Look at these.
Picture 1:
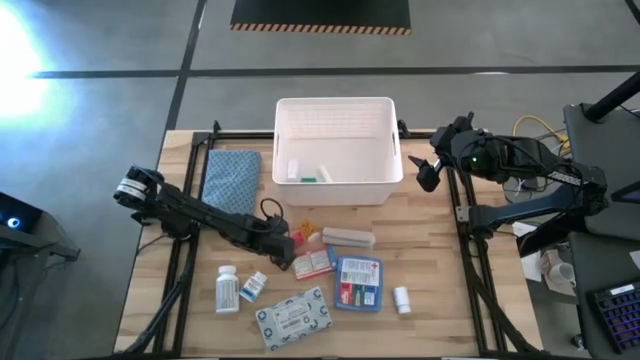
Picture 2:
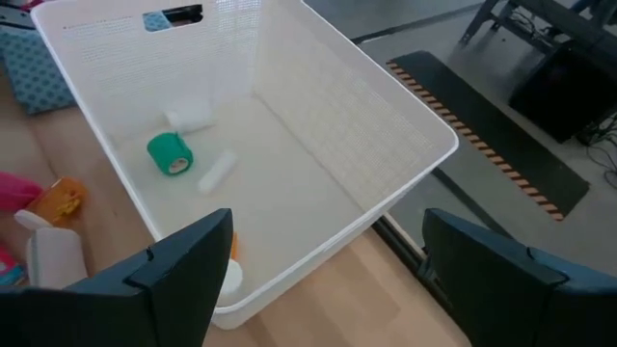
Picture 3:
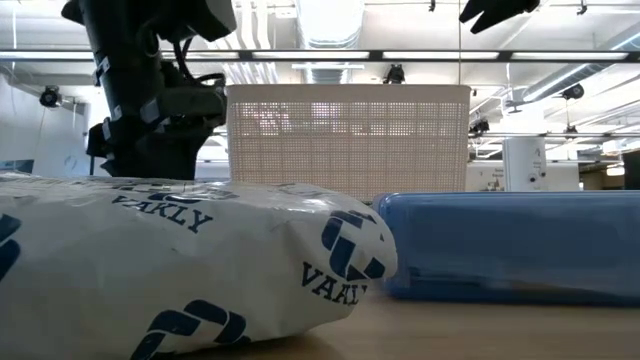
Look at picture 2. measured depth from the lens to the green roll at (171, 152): 44.6 cm
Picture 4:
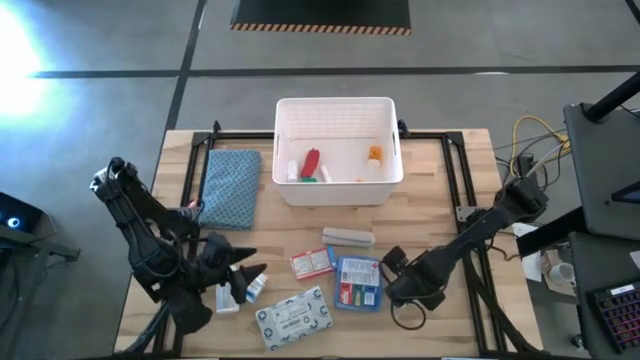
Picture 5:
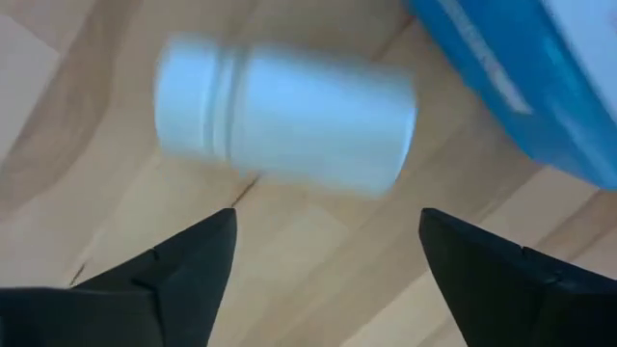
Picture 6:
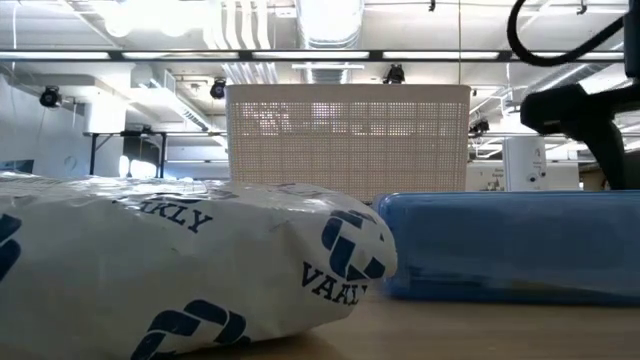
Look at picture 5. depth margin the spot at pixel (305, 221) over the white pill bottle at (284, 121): 5.8 cm
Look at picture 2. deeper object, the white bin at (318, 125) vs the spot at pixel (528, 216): The spot at pixel (528, 216)
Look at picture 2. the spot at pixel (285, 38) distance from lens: 46.9 cm
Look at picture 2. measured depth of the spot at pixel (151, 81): 44.9 cm
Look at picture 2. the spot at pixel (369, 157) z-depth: 43.7 cm
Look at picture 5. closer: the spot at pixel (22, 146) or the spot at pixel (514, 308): The spot at pixel (514, 308)
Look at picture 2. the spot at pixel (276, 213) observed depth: 46.9 cm
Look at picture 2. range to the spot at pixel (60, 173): 44.2 cm
